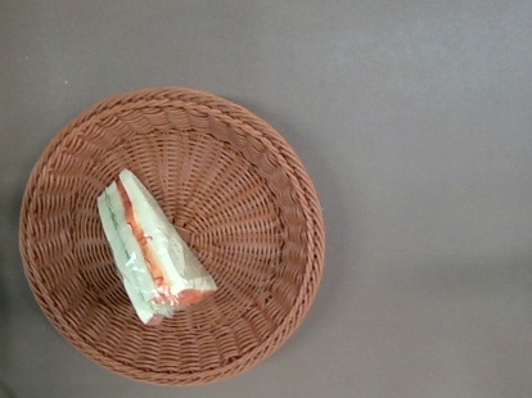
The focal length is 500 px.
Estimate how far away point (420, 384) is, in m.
0.563
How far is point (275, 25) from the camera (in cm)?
46.7
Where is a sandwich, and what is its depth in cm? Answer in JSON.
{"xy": [149, 248], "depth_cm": 43.2}
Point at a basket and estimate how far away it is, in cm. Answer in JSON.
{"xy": [258, 144], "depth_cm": 45.3}
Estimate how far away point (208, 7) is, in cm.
46.5
